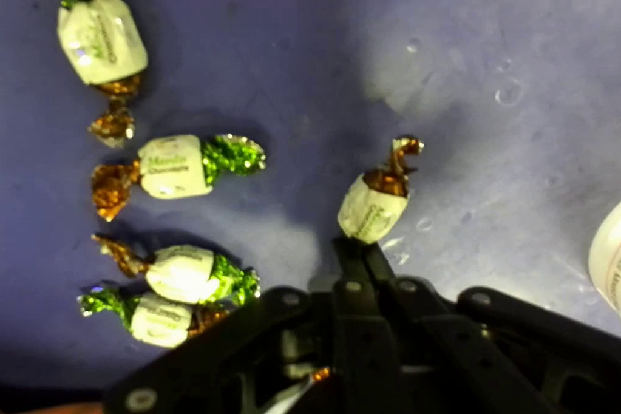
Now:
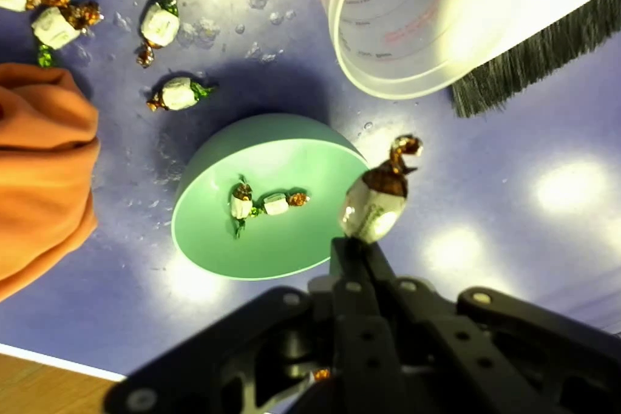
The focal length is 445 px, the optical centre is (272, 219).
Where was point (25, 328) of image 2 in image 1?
out of view
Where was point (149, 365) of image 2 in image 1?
on the gripper
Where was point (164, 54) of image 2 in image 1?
hidden
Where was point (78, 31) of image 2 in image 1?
hidden
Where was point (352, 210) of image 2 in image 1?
moved
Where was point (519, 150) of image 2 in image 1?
out of view
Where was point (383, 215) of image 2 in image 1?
moved
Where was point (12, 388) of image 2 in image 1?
out of view
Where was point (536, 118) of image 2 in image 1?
out of view
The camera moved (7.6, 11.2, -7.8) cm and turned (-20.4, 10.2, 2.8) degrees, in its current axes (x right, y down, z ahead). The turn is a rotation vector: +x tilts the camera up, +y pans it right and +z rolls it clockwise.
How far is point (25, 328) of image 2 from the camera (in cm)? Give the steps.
Same point in image 1: out of view, so can't triangulate
Estimated depth ≈ 53.4 cm
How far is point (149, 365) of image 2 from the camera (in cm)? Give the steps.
Same point in image 1: it moves with the camera, so can't triangulate
Estimated depth ≈ 9.4 cm
